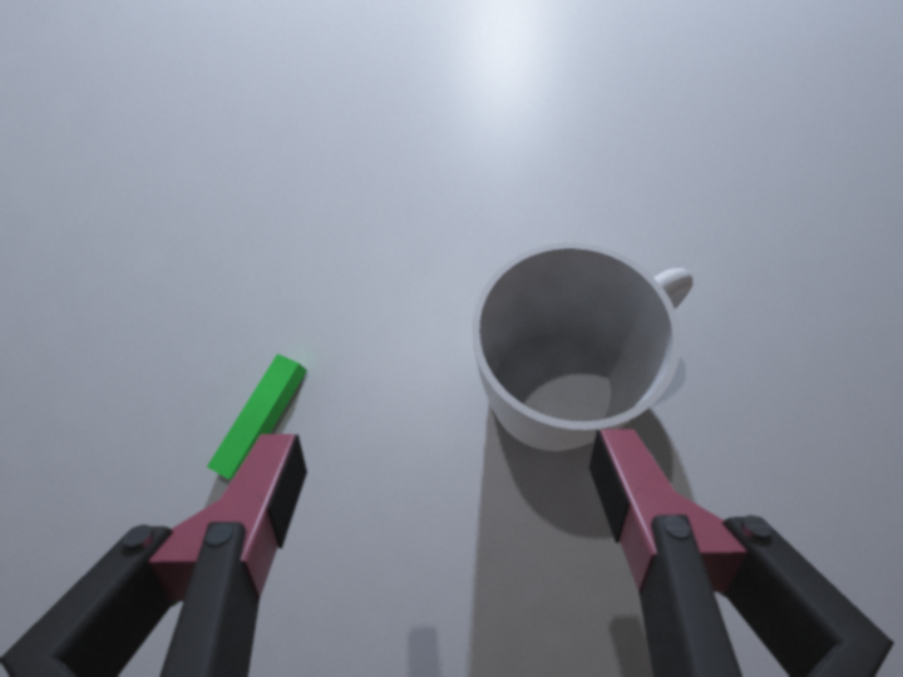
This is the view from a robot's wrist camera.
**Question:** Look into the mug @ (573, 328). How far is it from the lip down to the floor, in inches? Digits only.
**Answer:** 3

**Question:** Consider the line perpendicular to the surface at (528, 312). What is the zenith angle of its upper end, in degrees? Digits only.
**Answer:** 85

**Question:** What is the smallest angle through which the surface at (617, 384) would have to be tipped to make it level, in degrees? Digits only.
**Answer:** 84

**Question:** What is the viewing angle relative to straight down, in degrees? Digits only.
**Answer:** 23

